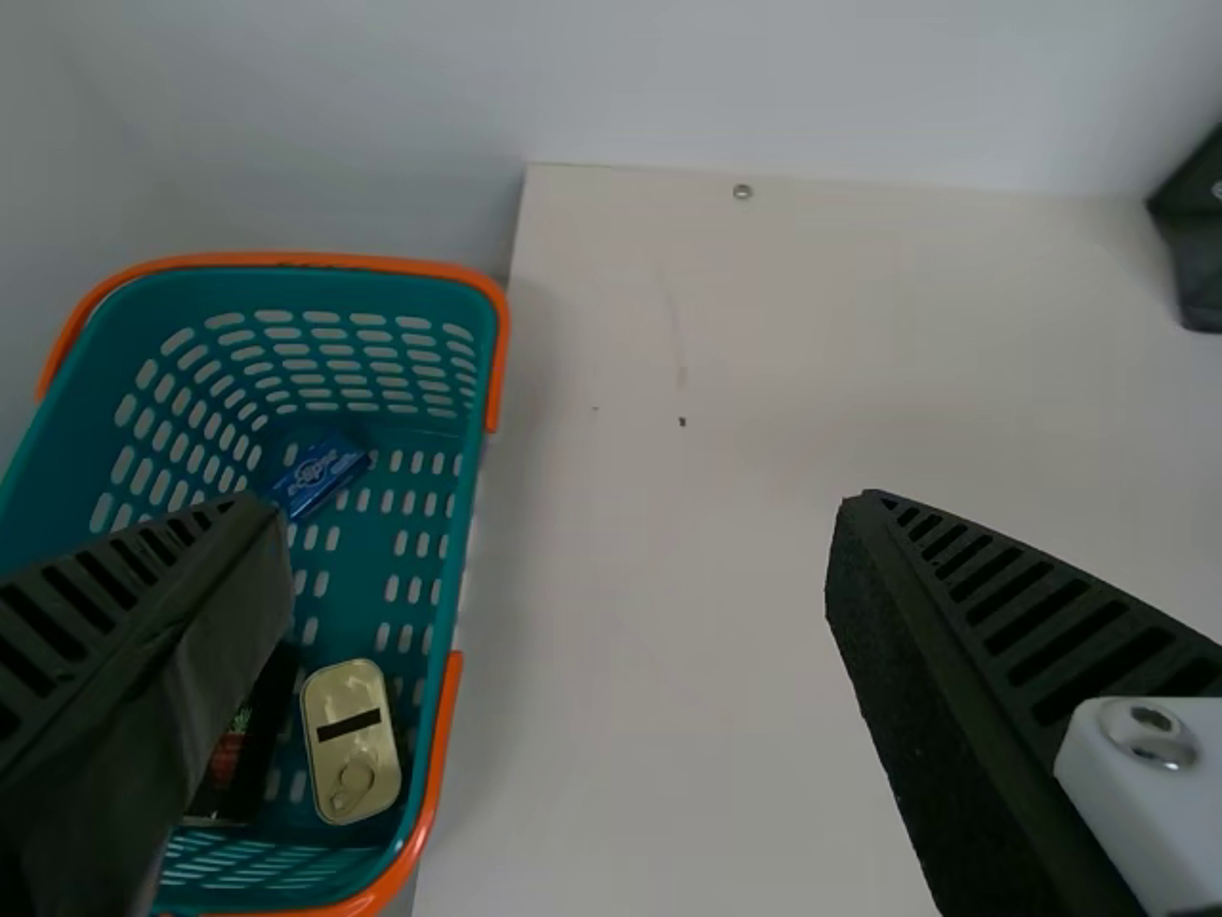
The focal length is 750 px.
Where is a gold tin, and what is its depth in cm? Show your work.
Location: (354, 744)
Endpoints: (337, 665), (363, 820)
Span in pixels = √((363 − 337)² + (820 − 665)²) = 157 px
Actual span ≈ 9.9 cm
Depth = focal length × actual span ÷ span in pixels = 750 × 9.9 ÷ 157 = 47.3 cm
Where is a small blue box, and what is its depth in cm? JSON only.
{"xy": [317, 474], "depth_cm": 60.2}
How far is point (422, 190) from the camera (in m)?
0.617
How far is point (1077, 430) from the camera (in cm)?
49.3
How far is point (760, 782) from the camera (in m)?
0.398
